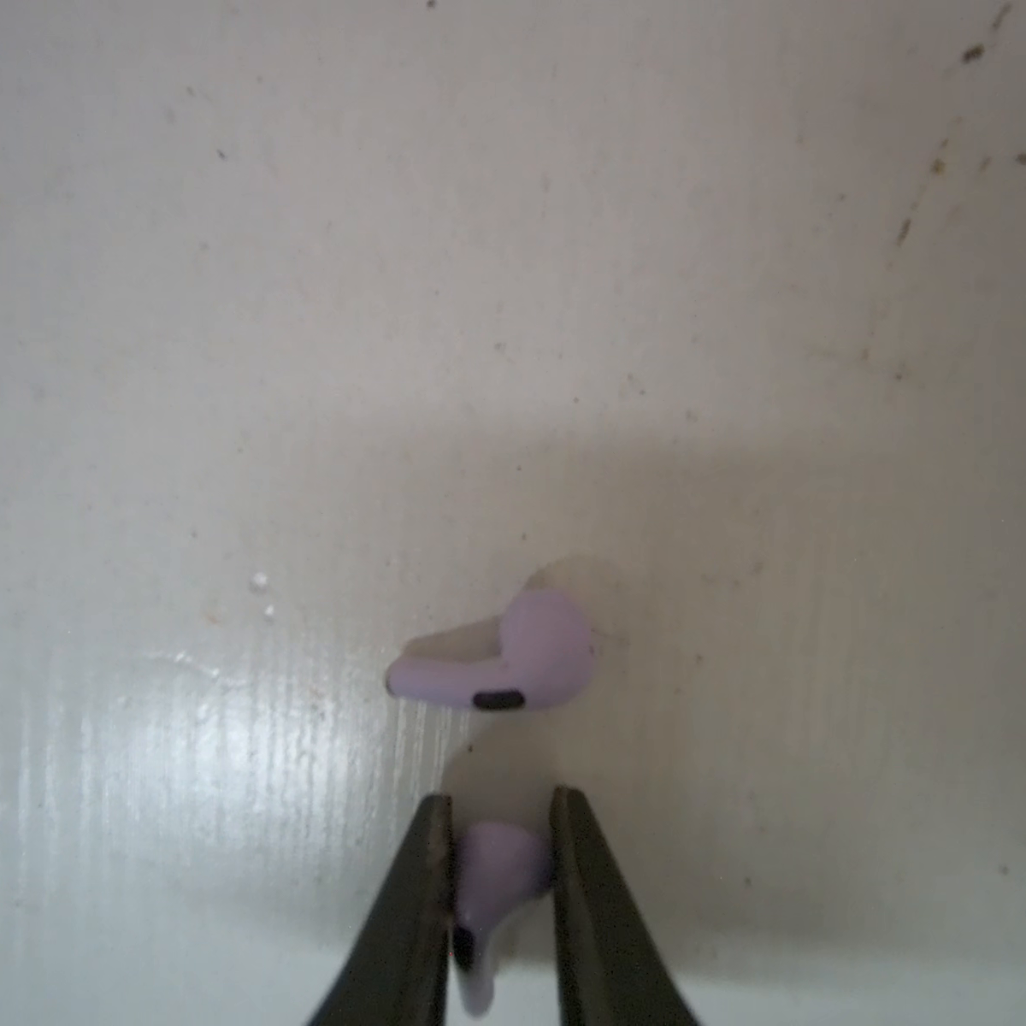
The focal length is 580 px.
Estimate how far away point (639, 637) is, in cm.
9.5
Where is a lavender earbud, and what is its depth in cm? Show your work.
Pixel: (541, 668)
Endpoints: (437, 704), (588, 622)
Apparent span = √((588 - 437)² + (704 - 622)²) = 172 px
Physical span ≈ 2.6 cm
Depth = focal length × physical span / apparent span = 580 × 2.6 / 172 = 8.8 cm
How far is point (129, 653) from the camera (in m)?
0.095
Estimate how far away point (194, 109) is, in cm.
8.7
